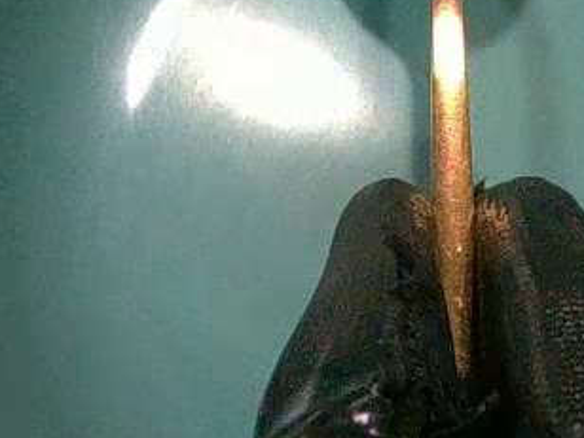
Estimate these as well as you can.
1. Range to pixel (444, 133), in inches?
That's 3.8 inches.
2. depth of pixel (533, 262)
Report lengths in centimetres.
About 7.6 centimetres.
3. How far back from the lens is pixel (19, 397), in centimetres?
Roughly 10.5 centimetres.
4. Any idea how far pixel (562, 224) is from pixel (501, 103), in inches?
approx 1.6 inches
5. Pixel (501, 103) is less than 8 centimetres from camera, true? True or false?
False
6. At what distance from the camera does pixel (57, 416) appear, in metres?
The depth is 0.105 metres.
